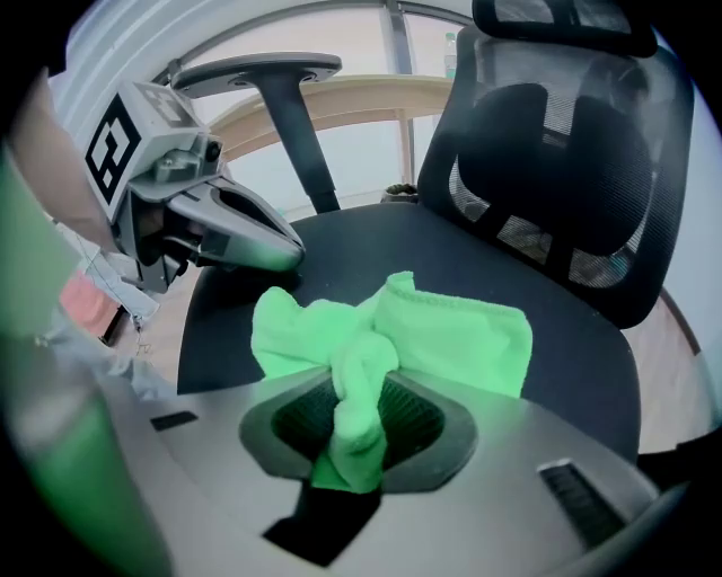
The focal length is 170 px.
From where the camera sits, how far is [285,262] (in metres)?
0.125

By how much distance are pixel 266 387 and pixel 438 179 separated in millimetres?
396

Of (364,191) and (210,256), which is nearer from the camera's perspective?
(210,256)

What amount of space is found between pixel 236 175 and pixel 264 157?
0.956 ft

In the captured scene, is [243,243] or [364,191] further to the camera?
[364,191]

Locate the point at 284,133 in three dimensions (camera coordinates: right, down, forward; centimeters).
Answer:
(-11.1, -22.1, 18.9)

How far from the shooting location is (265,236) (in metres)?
0.109

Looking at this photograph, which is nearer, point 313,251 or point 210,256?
point 210,256

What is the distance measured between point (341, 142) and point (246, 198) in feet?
4.802

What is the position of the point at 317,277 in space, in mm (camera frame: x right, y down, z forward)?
(-43, -6, 170)

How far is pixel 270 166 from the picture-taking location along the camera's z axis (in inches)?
43.54

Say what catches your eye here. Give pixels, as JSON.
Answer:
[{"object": "bright green cloth", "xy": [395, 333]}, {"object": "backrest", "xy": [575, 170]}]

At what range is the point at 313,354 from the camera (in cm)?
10.5

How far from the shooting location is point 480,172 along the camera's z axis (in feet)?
0.752

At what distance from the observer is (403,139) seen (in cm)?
106.8

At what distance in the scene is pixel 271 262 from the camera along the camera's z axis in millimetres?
119

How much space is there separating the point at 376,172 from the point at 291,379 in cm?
166.8

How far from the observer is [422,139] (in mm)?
1034
